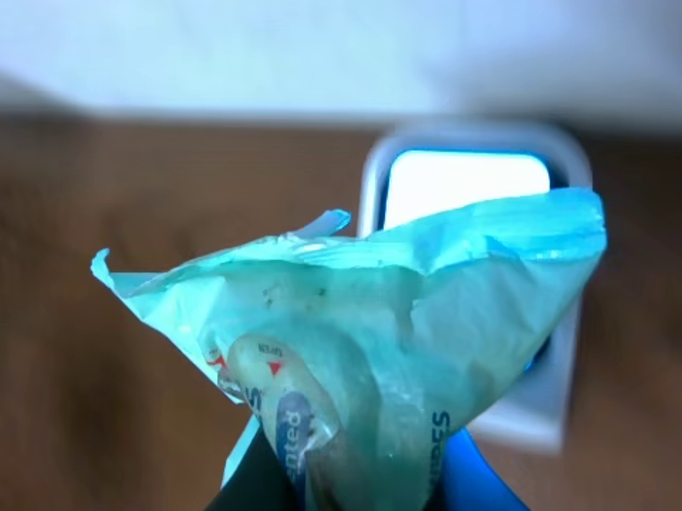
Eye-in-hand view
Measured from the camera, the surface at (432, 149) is 191 millimeters away.
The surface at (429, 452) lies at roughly 66 millimeters from the camera.
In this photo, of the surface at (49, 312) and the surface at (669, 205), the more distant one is the surface at (49, 312).
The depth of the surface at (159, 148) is 390 millimeters.
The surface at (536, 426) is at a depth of 216 millimeters.
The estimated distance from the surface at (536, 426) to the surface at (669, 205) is 128 millimeters.
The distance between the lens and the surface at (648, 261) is 222 millimeters.
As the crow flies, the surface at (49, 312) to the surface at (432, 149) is 351 millimeters.
